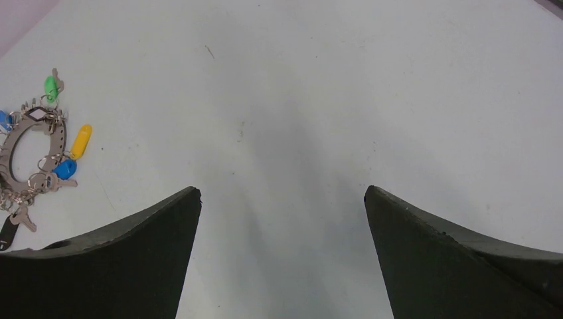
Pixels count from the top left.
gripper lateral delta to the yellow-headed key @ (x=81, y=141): 0.262 m to the left.
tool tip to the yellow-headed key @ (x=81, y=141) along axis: 0.169 m.
